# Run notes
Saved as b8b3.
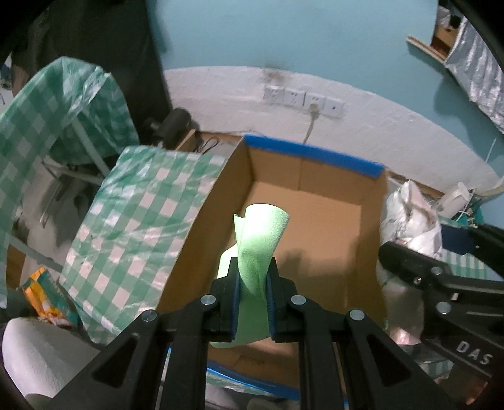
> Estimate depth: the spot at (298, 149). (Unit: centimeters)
26.9 cm
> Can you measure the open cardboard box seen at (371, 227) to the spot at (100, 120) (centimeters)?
65.9 cm
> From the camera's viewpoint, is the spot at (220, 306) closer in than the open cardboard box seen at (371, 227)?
yes
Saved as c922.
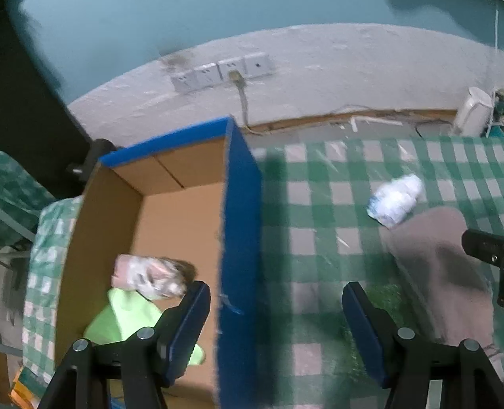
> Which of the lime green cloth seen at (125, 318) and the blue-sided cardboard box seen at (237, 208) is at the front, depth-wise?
the blue-sided cardboard box
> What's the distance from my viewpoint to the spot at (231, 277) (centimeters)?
17.9 cm
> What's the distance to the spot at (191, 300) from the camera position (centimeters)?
9.4 cm
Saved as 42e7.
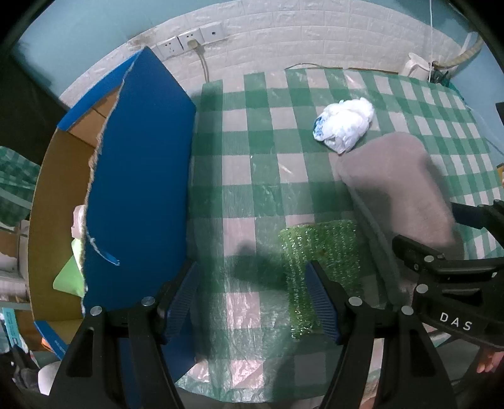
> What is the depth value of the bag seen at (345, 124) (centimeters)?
16.2 cm
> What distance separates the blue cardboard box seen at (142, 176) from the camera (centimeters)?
12.0 cm
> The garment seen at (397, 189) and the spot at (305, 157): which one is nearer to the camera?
the garment seen at (397, 189)
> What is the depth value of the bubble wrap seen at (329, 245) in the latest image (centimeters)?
16.5 cm
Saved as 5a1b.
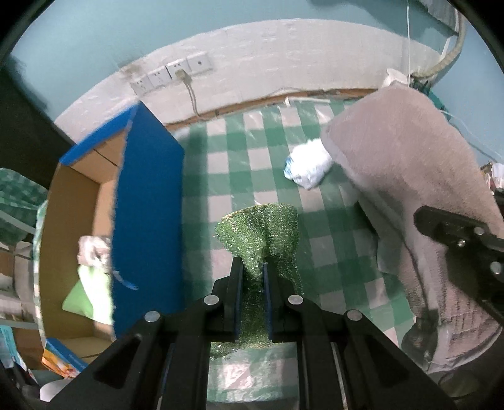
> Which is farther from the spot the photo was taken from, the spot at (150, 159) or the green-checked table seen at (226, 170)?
the green-checked table seen at (226, 170)
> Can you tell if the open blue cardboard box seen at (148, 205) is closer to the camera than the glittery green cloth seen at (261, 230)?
no
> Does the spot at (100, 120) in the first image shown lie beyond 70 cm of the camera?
no
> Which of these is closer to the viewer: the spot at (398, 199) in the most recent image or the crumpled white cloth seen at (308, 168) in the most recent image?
the spot at (398, 199) in the most recent image
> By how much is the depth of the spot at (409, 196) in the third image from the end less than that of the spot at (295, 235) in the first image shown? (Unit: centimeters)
5.8 cm
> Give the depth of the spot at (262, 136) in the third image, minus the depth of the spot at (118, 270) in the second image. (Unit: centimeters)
-8.7 cm
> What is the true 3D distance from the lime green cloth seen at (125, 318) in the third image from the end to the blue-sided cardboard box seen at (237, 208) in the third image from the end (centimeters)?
22.6 cm
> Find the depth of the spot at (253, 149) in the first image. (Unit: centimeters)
30.2 cm
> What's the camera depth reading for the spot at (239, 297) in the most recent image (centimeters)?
8.1 cm
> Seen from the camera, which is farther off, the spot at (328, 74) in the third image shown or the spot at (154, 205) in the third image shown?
the spot at (328, 74) in the third image shown
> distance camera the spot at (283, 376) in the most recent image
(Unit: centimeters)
15.7 cm
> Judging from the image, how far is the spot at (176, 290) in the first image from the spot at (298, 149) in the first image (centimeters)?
24.9 cm
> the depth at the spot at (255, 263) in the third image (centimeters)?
17.1 cm
